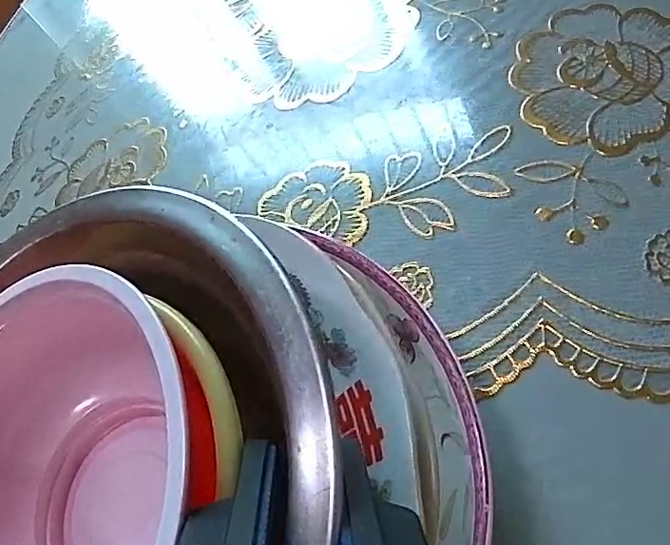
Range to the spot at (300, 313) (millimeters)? 111
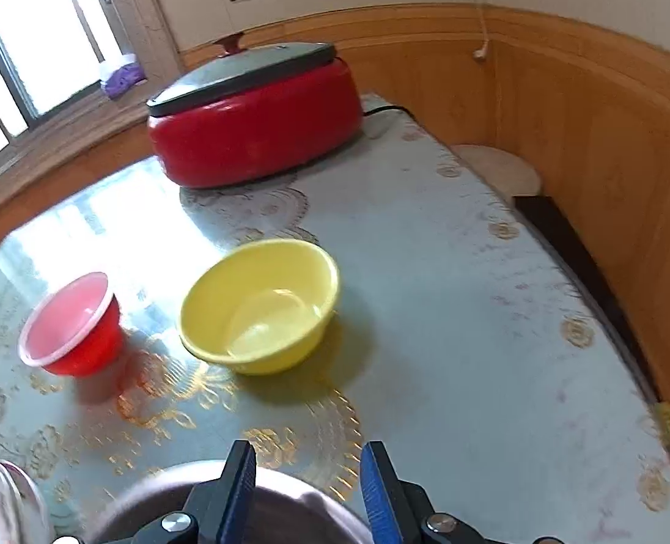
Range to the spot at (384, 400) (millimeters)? 221
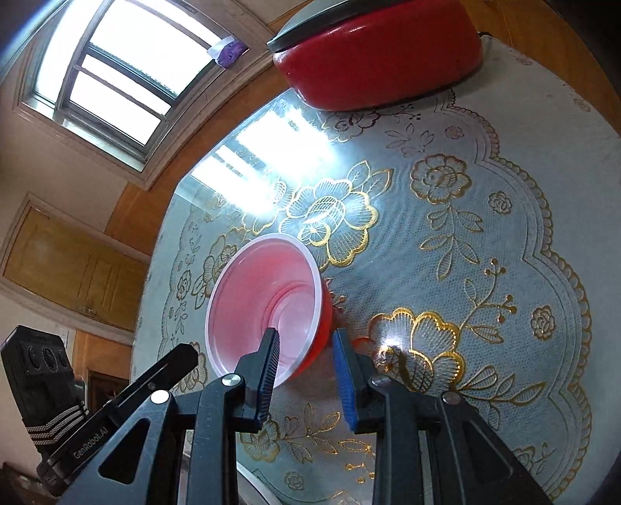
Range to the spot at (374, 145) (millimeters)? 228
